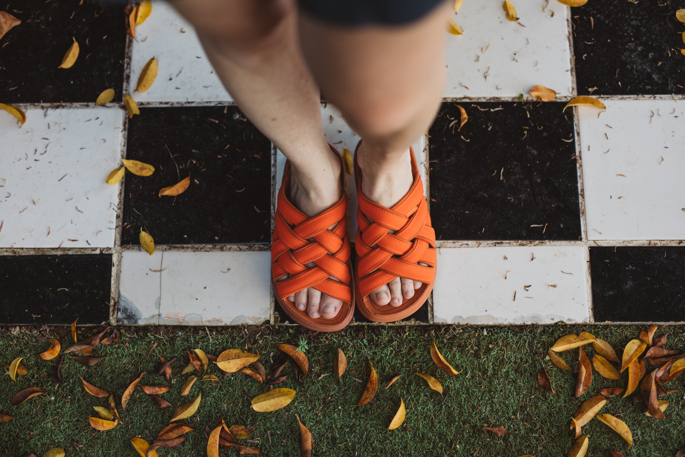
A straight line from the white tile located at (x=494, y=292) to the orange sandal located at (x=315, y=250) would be 256 mm long.
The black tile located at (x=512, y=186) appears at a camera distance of 652 mm.
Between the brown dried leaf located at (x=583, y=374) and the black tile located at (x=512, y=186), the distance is 262 mm.
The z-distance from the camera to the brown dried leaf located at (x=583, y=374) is 604 mm.
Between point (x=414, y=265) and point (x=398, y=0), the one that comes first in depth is point (x=398, y=0).
